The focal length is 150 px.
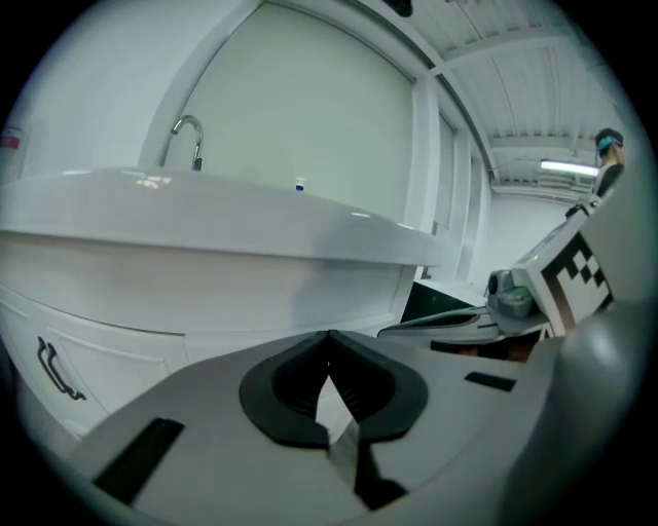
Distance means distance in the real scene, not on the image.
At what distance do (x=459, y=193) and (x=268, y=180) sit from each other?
1.988m

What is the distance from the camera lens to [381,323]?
0.235 m

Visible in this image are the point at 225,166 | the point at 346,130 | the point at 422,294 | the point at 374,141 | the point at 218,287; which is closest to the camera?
the point at 218,287

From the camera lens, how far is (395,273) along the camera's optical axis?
0.235 metres

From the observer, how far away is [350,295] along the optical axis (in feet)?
0.650

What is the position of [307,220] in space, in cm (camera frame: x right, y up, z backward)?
(-1.4, 3.0, -11.1)

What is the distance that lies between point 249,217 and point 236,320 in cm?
10.4

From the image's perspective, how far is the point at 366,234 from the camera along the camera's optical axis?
0.138m

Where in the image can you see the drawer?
(135, 345)

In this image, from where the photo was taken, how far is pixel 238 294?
0.131 metres

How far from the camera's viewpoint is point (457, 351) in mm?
86

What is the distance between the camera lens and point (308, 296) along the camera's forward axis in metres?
0.168

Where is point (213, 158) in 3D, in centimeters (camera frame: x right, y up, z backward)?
(-47.7, 42.9, -49.2)

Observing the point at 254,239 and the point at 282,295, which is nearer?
the point at 254,239

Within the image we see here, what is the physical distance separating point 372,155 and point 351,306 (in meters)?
0.998

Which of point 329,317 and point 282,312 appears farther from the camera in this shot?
point 329,317

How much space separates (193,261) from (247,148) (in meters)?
0.703

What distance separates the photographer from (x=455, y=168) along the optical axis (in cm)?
137.6
